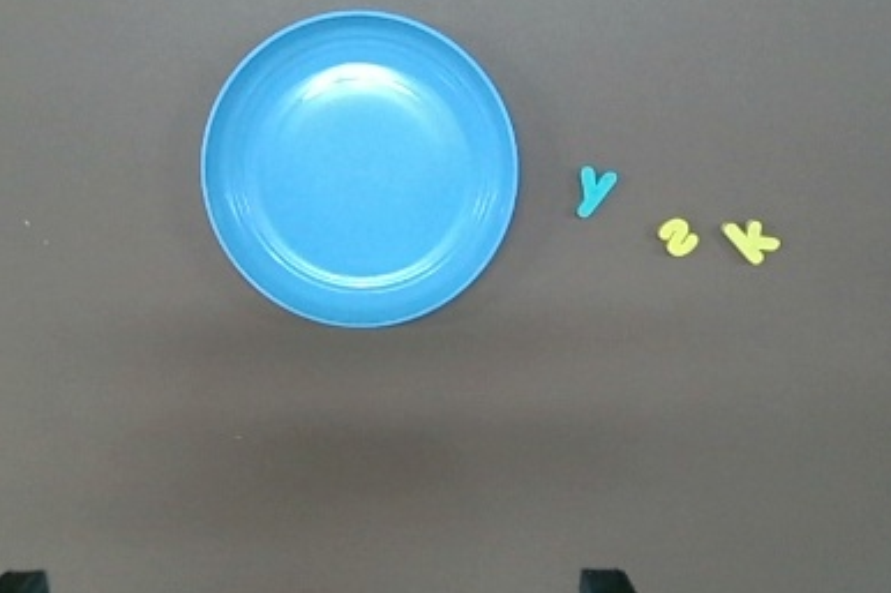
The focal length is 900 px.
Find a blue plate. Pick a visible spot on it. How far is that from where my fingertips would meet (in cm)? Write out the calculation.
Where the fingertips would meet: pixel (318, 590), depth ≈ 16.4 cm
Blue plate: pixel (358, 139), depth ≈ 57.1 cm
Ahead = object depth − fingertip depth = 57.1 − 16.4 = 40.7 cm
Right of the fingertips ≈ 0.1 cm
Down from the fingertips ≈ -13.4 cm
Distance = √(ahead² + right² + down²) = √(40.7² + 0.1² + (-13.4)²) = 42.8 cm
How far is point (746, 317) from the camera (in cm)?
58.7
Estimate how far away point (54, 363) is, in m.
0.609
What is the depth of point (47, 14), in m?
0.573
